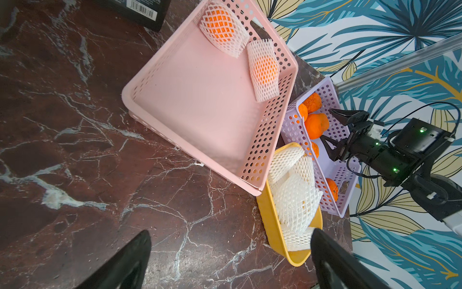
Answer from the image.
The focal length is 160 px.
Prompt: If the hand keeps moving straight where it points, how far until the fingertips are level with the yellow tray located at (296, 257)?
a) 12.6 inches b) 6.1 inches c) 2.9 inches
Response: b

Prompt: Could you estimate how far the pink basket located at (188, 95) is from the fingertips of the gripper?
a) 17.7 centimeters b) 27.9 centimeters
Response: b

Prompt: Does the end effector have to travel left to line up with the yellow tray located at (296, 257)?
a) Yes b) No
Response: b

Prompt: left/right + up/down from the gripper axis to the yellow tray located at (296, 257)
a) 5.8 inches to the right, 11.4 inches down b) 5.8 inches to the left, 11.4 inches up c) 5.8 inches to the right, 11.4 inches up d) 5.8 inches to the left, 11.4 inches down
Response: a

